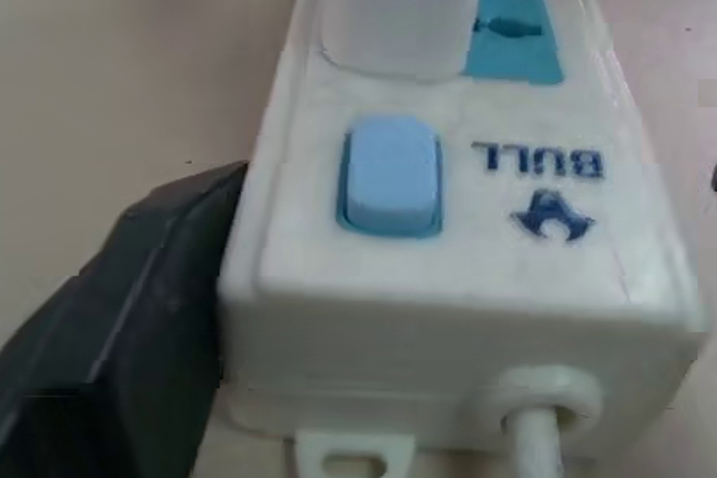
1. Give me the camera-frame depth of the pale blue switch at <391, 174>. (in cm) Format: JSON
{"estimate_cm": 9}
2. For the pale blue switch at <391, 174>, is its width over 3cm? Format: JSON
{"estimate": false}
